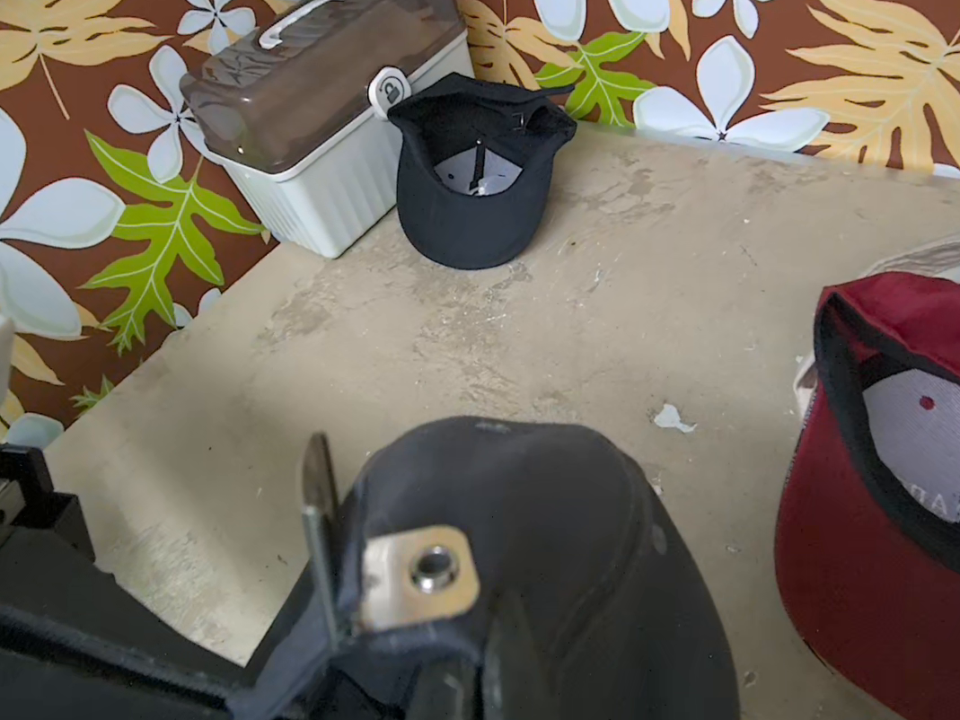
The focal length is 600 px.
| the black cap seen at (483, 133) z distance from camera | 75.6 cm |
